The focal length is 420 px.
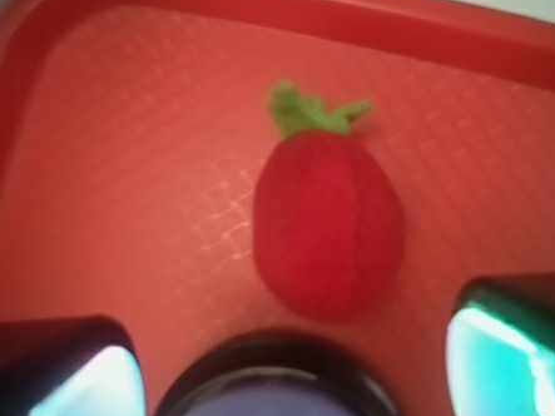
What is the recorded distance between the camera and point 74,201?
6.46 inches

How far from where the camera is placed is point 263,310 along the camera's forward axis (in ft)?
0.494

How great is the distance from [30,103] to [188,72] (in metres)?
0.068

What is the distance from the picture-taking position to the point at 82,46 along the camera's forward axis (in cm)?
16.9

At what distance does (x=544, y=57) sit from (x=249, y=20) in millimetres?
111

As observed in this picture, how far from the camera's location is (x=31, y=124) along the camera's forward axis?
0.169 meters

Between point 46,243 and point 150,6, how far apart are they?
10.4 cm

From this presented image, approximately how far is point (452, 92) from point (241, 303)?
0.112m

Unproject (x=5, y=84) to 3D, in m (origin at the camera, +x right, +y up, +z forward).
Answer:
(-0.108, 0.049, 0.160)

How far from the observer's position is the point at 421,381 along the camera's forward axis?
0.141 metres

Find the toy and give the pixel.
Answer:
(327,219)

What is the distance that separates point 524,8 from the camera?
158mm

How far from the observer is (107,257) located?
6.30 inches

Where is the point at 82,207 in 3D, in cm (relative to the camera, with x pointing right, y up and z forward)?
(-7.7, 0.0, 16.3)

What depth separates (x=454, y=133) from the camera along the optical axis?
150 millimetres
